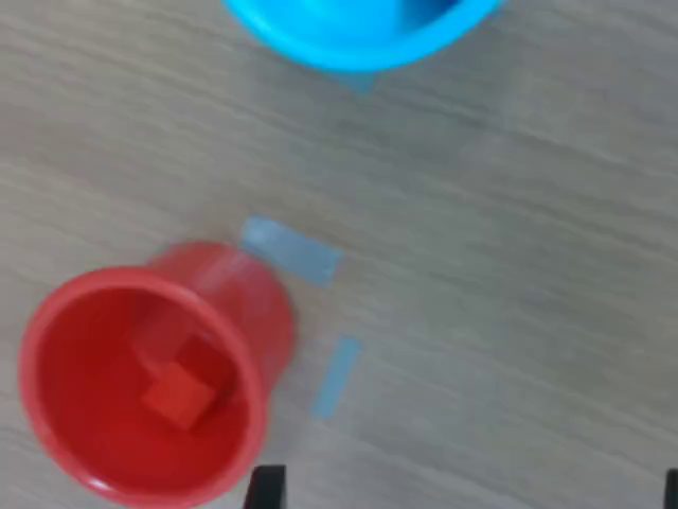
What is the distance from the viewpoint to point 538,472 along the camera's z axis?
0.964 ft

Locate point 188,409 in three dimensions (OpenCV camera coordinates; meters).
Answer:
(-0.064, 0.066, 0.280)

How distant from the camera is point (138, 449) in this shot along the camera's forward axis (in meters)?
0.268

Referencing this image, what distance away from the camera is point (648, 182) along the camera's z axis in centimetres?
24.9

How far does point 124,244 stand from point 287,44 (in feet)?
0.499

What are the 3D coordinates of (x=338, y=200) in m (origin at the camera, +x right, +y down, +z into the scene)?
(0.000, -0.024, 0.275)

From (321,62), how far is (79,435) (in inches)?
6.83

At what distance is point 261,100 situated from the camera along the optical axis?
0.268 m

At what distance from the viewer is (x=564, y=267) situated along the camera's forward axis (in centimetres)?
26.5

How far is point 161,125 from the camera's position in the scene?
0.918 ft

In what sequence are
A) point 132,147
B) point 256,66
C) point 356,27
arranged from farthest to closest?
point 132,147
point 256,66
point 356,27

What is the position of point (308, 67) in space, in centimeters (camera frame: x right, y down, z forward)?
(-1.2, -7.6, 26.1)

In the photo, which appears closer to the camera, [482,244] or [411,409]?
[482,244]

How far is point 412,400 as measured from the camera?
11.62 inches

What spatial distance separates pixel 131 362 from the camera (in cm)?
30.1

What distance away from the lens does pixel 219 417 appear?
291 millimetres

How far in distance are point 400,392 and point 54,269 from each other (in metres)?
0.173

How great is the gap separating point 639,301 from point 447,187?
0.090 meters

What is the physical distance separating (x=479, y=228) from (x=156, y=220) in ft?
0.469

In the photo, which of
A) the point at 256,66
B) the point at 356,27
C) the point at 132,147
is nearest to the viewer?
the point at 356,27

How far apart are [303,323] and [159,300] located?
67 millimetres

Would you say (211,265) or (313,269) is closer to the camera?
(211,265)

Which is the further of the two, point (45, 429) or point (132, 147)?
point (132, 147)
